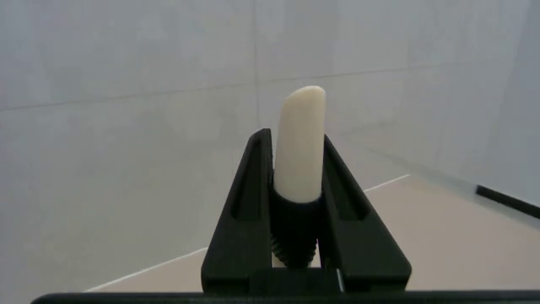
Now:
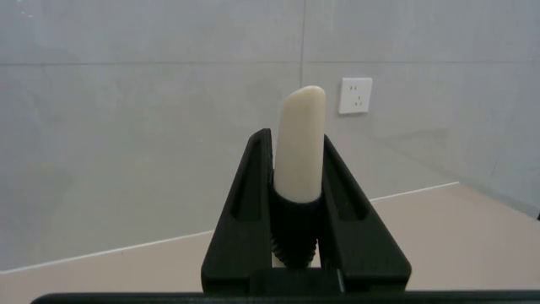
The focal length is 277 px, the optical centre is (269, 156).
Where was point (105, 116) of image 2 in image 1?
[58, 159]
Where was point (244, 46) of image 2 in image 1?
[198, 71]
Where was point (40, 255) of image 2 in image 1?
out of view
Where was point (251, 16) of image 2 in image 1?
[201, 41]
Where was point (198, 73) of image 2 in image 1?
[154, 103]
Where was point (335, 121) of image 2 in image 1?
hidden
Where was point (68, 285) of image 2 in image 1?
out of view
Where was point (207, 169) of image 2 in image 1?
[175, 195]
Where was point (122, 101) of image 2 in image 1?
[76, 141]
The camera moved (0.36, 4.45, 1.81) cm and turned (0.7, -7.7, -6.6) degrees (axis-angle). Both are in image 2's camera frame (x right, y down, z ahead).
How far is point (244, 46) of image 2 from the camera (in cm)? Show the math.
Match in image 1: (198, 71)
Lens distortion: small
Without the rotation = (198, 71) rotated by (-0.7, 7.7, 6.6) degrees = (246, 71)
Parallax in y = 71 - 46 = 25 px
Pixels from centre = 71 - 156 = -85 px
Depth = (focal length * move down - pixels from centre * move ahead) / parallax = (277 * 4.45 - (-85) * 1.81) / 25 = (1232.65 - (-153.85)) / 25 = 1386.5 / 25 = 55.5 cm
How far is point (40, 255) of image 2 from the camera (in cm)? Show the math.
Match in image 1: out of view, so can't triangulate
Depth ≈ 53.1 cm
